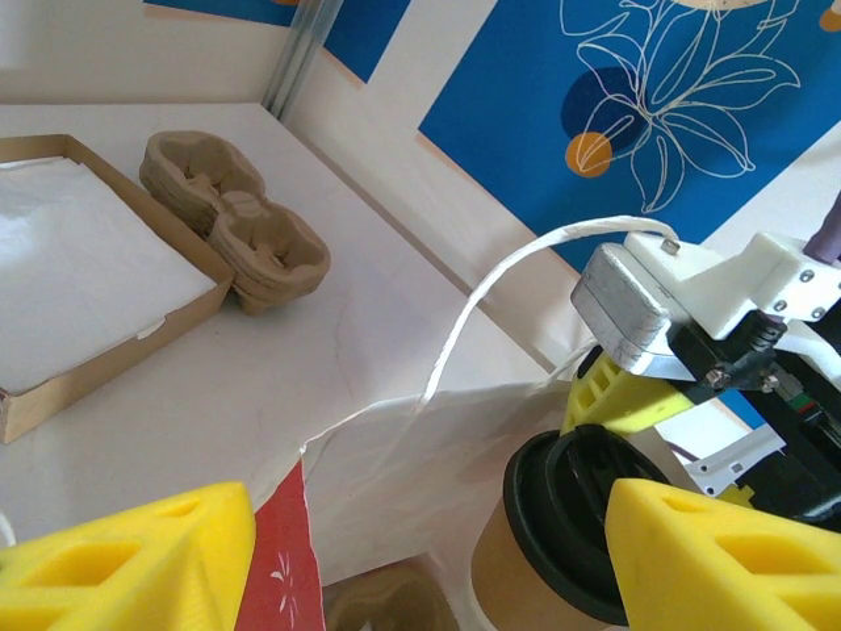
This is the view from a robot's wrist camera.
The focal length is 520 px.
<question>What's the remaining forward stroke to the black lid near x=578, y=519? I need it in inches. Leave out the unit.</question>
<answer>3.5</answer>
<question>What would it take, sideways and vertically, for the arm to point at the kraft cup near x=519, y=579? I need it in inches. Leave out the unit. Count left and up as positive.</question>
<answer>-1.6, -5.0</answer>
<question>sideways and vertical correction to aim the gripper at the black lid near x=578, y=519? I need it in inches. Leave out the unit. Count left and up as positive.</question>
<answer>-2.5, -3.9</answer>
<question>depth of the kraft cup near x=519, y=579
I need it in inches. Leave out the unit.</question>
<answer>8.7</answer>
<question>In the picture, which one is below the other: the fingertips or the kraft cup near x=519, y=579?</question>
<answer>the kraft cup near x=519, y=579</answer>
